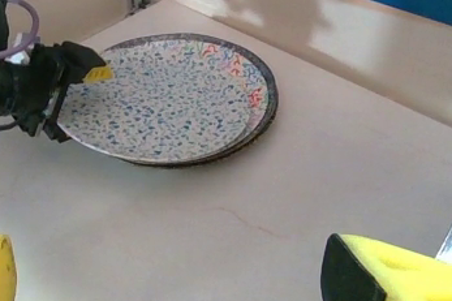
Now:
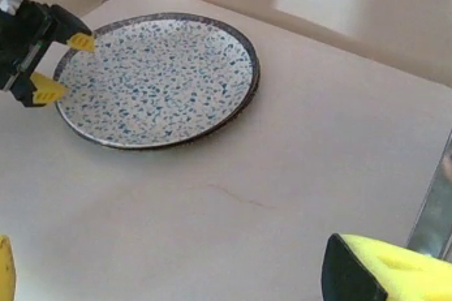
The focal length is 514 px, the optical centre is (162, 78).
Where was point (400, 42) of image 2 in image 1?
[419, 84]
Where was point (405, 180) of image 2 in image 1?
[416, 222]
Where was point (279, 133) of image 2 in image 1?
[292, 163]
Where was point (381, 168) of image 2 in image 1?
[392, 208]
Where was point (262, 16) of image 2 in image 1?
[283, 46]
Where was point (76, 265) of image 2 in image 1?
[82, 274]
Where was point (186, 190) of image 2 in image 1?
[197, 211]
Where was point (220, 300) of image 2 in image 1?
out of view
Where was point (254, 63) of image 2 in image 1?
[273, 91]
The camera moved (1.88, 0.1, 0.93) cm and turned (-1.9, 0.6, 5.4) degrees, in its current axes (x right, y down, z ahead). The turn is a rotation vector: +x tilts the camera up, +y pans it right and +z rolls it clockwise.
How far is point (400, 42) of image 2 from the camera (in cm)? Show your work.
In image 1: (419, 84)
Lens distortion: small
Corrected for the turn = (419, 84) rotated by (1.9, -0.6, -5.4) degrees = (411, 43)
Disparity in x = 411 - 400 = 11 px
Pixels from centre = 411 - 162 = 249 px
Depth = (focal length * move right - pixels from centre * move ahead) / disparity = (514 * 1.88 - 249 * 0.93) / 11 = (966.32 - 231.57) / 11 = 734.75 / 11 = 66.8 cm
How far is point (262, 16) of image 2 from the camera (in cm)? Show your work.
In image 1: (283, 46)
Lens distortion: small
Corrected for the turn = (283, 46) rotated by (1.9, -0.6, -5.4) degrees = (273, 18)
Disparity in x = 273 - 262 = 11 px
Pixels from centre = 273 - 162 = 111 px
Depth = (focal length * move right - pixels from centre * move ahead) / disparity = (514 * 1.88 - 111 * 0.93) / 11 = (966.32 - 103.23) / 11 = 863.09 / 11 = 78.5 cm
